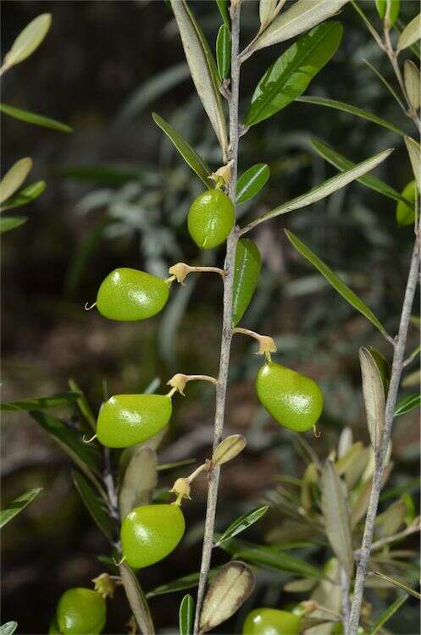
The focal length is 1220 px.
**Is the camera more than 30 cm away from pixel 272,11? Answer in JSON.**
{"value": false}

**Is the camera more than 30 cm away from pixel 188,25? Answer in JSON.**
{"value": false}

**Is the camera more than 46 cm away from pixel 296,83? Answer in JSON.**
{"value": false}

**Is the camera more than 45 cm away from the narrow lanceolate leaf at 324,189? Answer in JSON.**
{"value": false}

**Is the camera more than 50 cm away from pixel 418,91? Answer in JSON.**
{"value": false}

